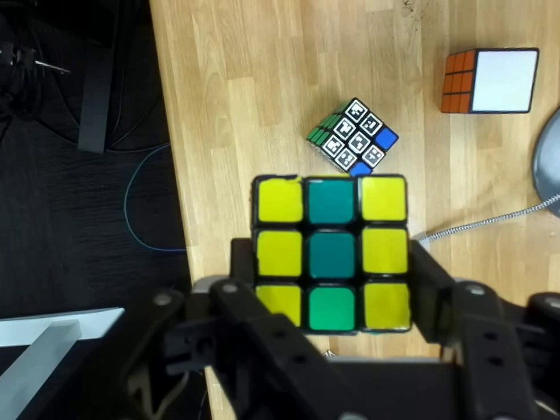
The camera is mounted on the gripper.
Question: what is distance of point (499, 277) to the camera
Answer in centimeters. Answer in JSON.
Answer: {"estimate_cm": 50.2}

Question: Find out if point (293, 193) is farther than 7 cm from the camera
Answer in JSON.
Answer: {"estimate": true}

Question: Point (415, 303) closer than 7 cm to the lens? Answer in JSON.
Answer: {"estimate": false}

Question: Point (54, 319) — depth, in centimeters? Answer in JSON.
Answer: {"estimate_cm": 121.6}

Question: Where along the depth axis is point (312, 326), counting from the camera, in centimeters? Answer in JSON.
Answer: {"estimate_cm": 14.8}

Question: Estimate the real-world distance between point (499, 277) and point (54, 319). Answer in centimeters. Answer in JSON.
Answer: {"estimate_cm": 118.4}

